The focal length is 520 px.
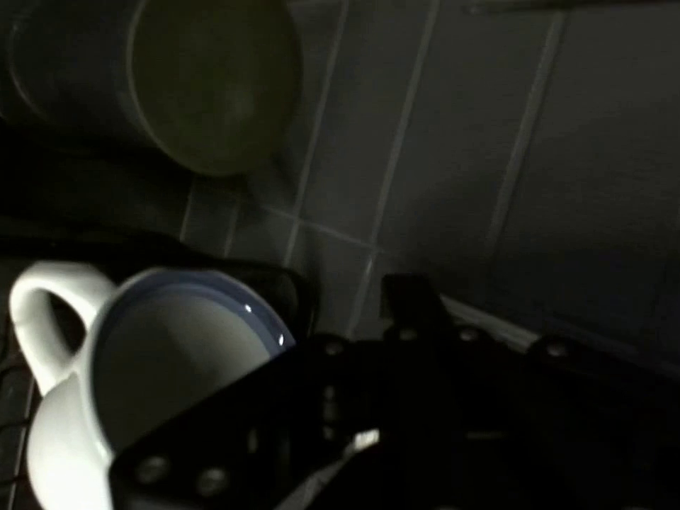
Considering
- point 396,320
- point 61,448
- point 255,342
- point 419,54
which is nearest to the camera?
point 396,320

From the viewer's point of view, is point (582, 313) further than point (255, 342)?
No

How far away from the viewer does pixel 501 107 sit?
6.77 inches

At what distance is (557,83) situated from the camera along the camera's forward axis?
160mm

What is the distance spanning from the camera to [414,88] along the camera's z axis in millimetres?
196

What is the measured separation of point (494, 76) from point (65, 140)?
177mm

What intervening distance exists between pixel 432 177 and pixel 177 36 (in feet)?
0.316

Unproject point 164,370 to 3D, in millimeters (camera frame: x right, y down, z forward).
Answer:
(-67, 44, 196)

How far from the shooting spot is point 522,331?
161 mm

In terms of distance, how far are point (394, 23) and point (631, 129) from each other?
99 millimetres

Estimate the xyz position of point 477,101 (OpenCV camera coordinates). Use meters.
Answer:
(0.046, -0.052, 0.178)

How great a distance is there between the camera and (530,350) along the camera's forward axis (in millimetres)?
129

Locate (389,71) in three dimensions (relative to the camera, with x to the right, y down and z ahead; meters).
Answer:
(0.019, -0.072, 0.204)

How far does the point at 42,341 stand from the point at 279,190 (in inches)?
4.67

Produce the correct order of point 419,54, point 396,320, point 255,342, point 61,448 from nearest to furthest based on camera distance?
1. point 396,320
2. point 61,448
3. point 419,54
4. point 255,342

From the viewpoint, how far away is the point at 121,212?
25.4 cm

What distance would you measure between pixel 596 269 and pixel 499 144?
5.0 centimetres

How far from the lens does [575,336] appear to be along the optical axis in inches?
5.98

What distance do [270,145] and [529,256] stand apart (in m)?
0.088

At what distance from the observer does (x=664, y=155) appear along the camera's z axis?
14.0 cm

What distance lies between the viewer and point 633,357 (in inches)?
5.58

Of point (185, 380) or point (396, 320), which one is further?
point (185, 380)

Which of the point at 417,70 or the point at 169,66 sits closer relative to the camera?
the point at 169,66
